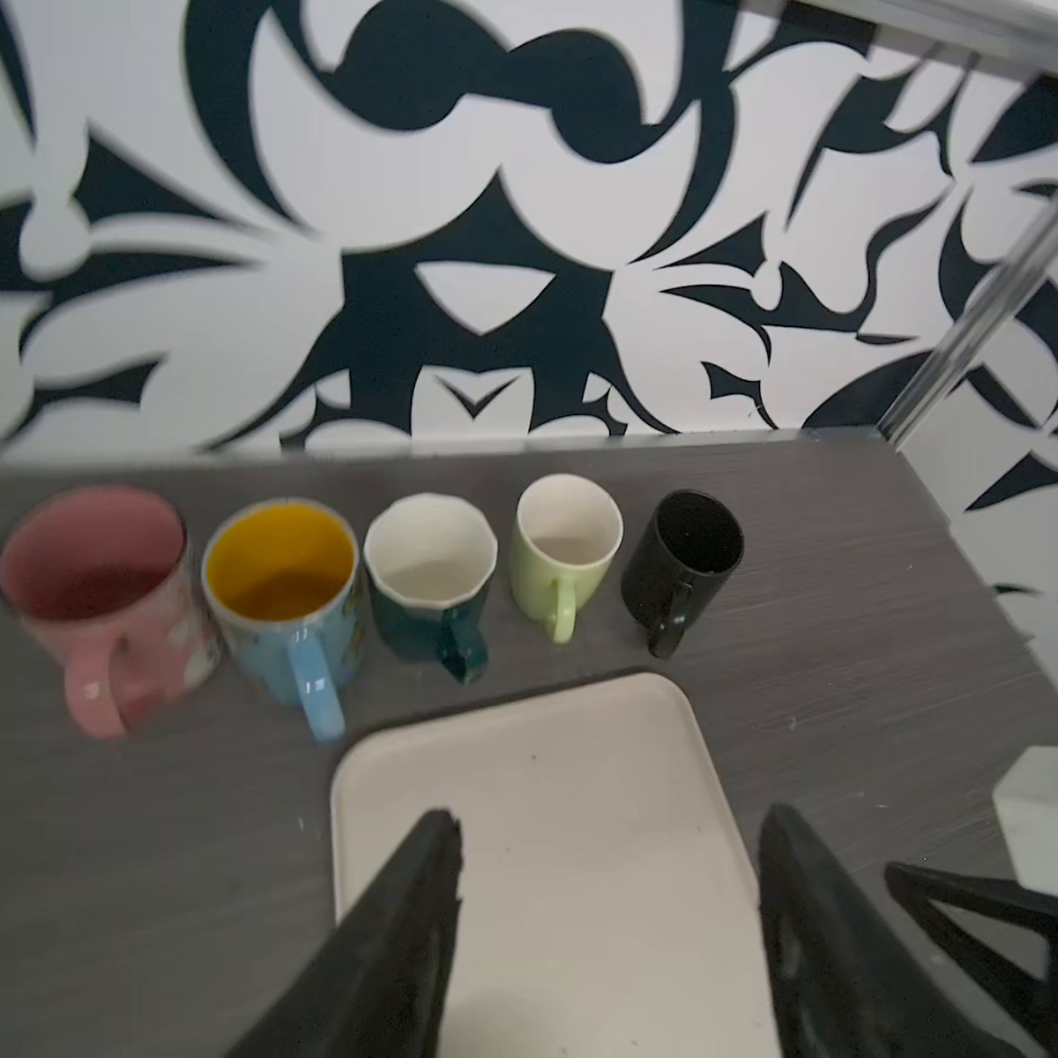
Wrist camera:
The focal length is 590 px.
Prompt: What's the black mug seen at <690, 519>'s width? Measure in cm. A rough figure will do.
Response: Roughly 7 cm

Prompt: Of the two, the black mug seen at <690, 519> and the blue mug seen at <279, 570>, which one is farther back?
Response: The black mug

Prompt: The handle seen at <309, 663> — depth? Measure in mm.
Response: Roughly 340 mm

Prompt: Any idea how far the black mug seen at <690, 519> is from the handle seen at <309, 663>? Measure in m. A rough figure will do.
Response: Roughly 0.32 m

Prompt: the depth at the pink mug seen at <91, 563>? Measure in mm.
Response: Roughly 361 mm

